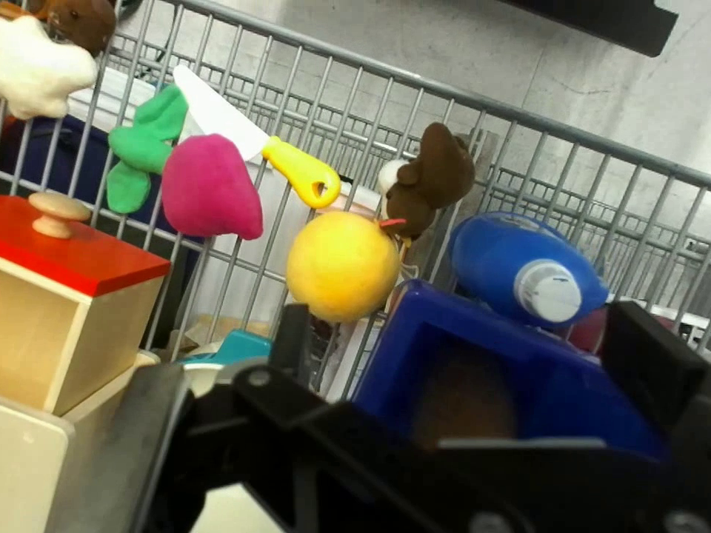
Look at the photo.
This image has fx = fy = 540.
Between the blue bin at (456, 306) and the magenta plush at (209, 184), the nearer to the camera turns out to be the blue bin.
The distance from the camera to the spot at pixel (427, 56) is 1027 mm.
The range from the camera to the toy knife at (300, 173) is 335 mm.
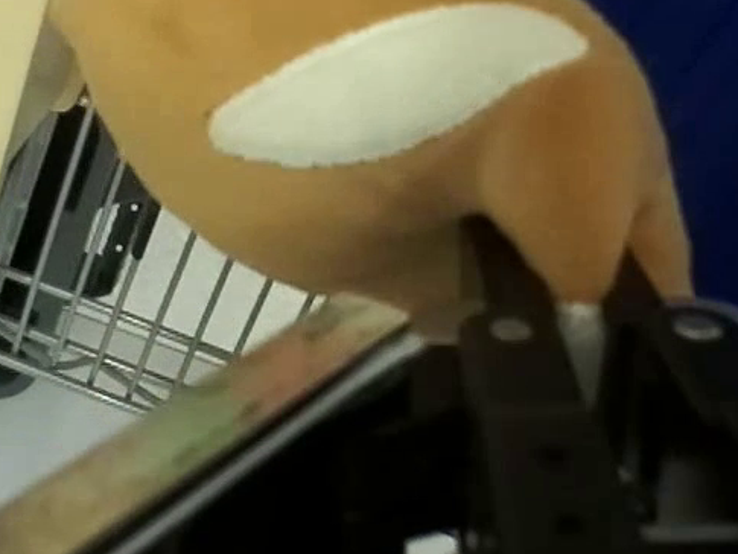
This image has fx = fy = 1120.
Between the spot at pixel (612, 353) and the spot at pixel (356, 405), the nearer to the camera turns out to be the spot at pixel (356, 405).
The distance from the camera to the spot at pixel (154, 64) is 157 mm.
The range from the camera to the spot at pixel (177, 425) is 111 mm.
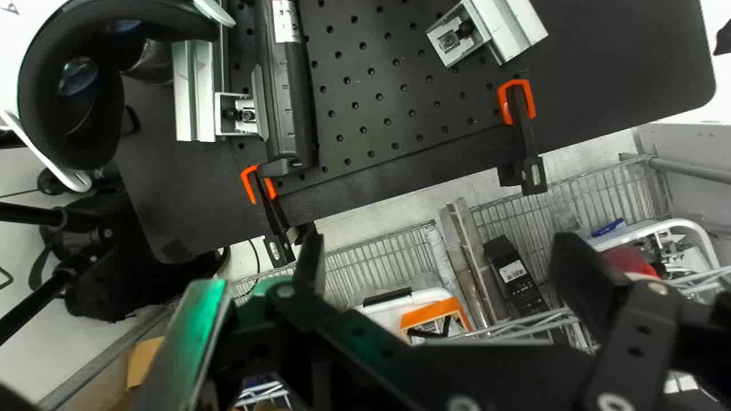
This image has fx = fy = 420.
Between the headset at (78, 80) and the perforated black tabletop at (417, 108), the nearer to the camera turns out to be the headset.
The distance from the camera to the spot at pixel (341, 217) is 1262 mm.
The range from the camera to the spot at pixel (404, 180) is 435 mm.
